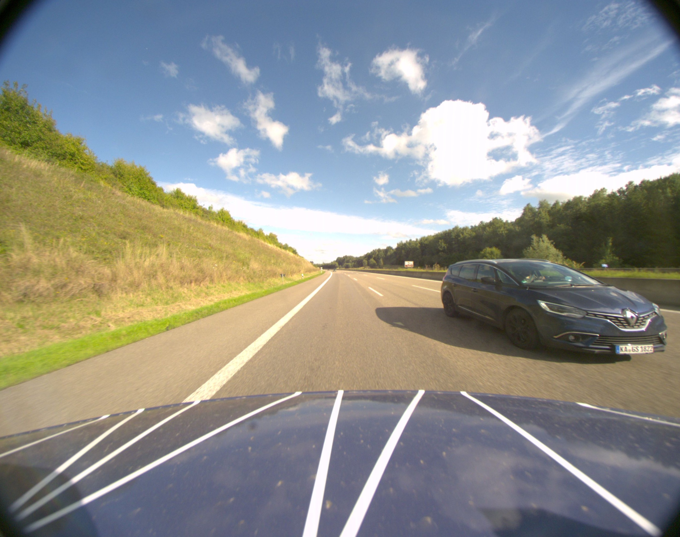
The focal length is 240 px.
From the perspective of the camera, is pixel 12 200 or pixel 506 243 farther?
pixel 506 243

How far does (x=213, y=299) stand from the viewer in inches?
545

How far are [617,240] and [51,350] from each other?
75249 mm

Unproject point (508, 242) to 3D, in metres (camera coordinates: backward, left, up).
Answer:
(-68.57, -47.98, 8.31)

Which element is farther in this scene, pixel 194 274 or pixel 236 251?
pixel 236 251

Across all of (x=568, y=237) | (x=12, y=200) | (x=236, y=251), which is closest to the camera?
(x=12, y=200)

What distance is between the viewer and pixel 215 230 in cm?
3133

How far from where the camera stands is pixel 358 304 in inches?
428

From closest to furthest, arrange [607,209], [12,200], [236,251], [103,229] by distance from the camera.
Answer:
[12,200] → [103,229] → [236,251] → [607,209]

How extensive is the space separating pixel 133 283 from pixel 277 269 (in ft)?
76.0

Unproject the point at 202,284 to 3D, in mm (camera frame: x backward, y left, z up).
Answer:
(-14472, 8412, -789)

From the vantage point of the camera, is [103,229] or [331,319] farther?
[103,229]

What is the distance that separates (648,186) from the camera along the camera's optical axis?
171 feet

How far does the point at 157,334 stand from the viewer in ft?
20.5

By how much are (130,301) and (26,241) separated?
3296mm

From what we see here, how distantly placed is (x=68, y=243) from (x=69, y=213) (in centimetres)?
404

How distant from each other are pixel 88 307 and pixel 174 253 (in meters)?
9.19

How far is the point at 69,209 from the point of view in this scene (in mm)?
13260

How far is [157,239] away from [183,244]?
3.31m

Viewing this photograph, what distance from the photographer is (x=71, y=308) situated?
7.46 metres

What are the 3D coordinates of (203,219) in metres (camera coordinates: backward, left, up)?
(-40.95, 23.65, 8.82)

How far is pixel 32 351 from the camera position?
18.2ft

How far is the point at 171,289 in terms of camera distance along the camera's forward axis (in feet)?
39.3
